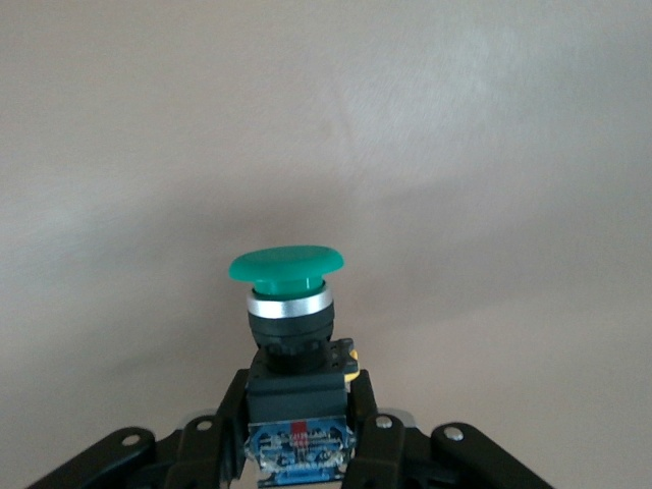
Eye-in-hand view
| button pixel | (288, 306) |
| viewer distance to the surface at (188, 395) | 25.2 cm |
